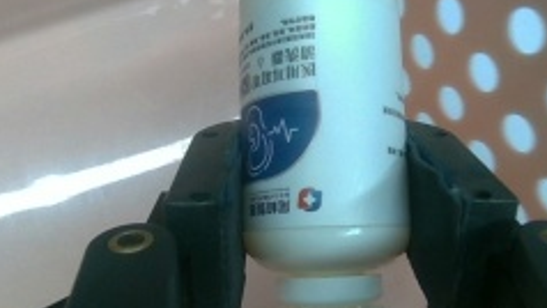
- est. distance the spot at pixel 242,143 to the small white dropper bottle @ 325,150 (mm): 20
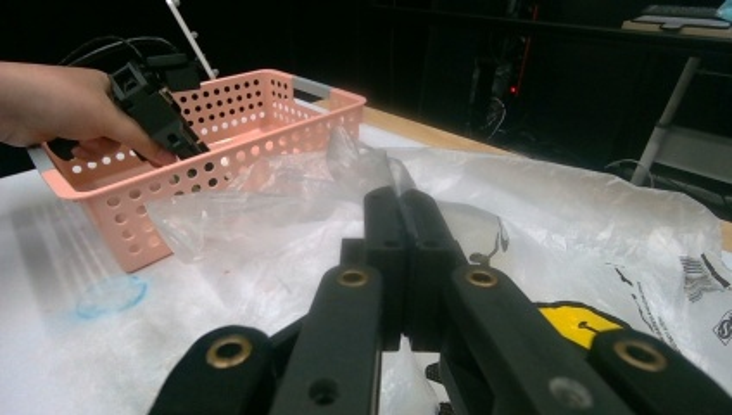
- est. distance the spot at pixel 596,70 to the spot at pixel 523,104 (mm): 401
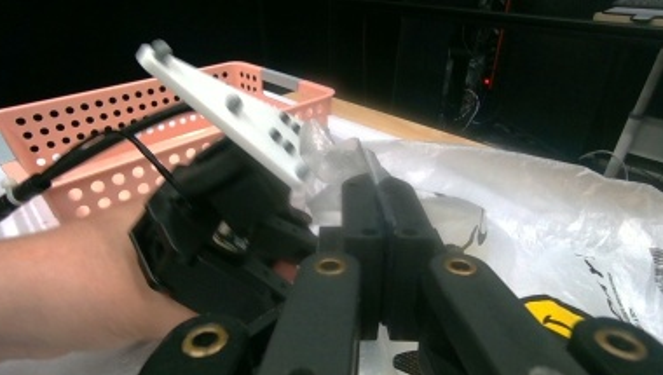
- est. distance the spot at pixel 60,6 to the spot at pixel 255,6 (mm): 560
